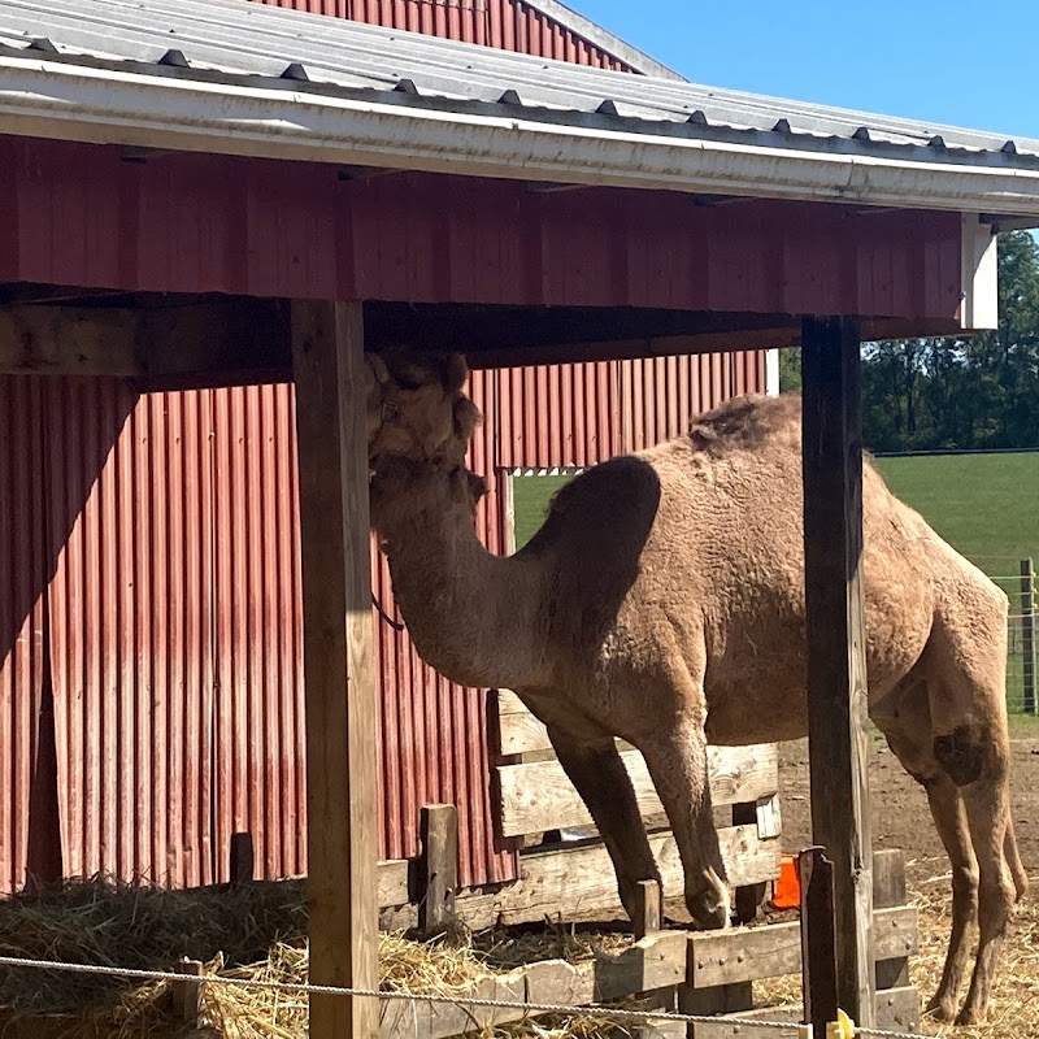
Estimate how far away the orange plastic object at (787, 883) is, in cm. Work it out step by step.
Edges: (785, 855), (784, 911)
Physical size ≈ 30.5 cm
Apparent size = √((785 − 784)² + (911 − 855)²) = 56 px
Focal length ≈ 1870 px
Distance from the camera = focal length × physical size / apparent size = 1870 × 30.5 / 56 = 1018.5 cm
